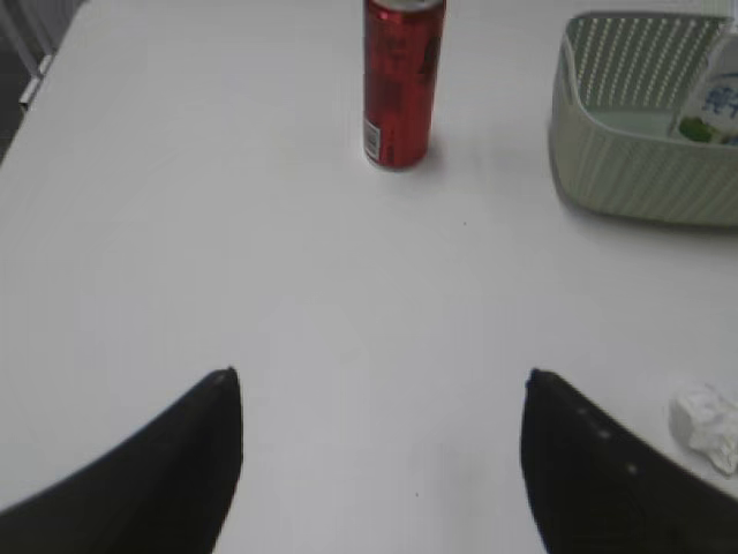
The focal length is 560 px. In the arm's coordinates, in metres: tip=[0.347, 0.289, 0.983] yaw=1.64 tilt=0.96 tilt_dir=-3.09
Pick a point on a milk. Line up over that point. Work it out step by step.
Milk: at (712, 104)
Going straight down, the gripper lands: below the image
Error right in the image ~ 0.267 m
Error up in the image ~ 0.315 m
Image right, in the arm's axes = (cos(yaw), sin(yaw)) = (cos(1.64), sin(1.64)) = (-0.069, 0.998)
Image up, in the arm's axes = (-sin(yaw), cos(yaw)) = (-0.998, -0.069)
Move = error right * image right + error up * image up = 0.267 * (-0.069, 0.998) + 0.315 * (-0.998, -0.069) = (-0.333, 0.245) m
Goal = tip + move = (0.347, 0.289) + (-0.333, 0.245) = (0.014, 0.534) m
Distance to move = sqrt((-0.333)**2 + 0.245**2) = 0.413 m
Lined up before the move (within 0.02 m)? 0.413 >= 0.02, so no
